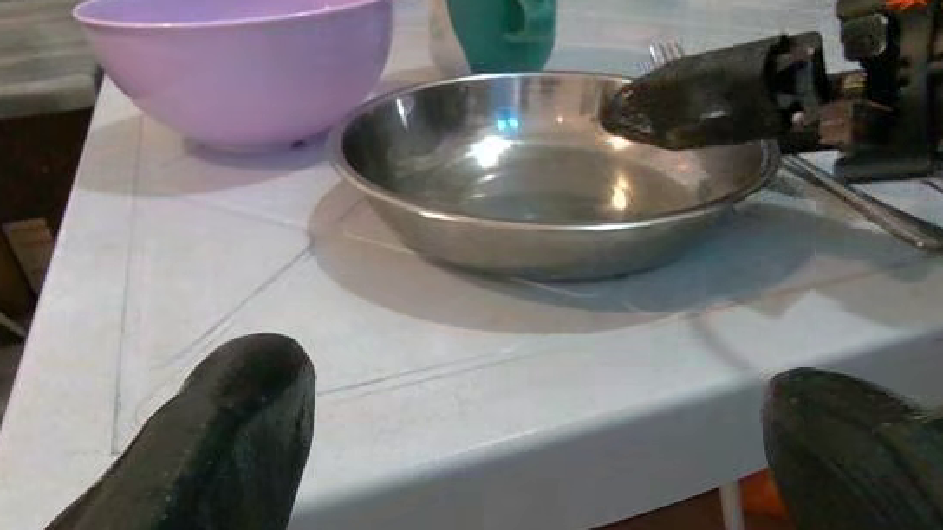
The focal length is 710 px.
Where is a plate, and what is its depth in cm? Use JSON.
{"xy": [536, 168], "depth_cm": 28.8}
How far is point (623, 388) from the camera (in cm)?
17.9
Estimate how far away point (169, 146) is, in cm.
34.1
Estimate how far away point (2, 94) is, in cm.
44.2
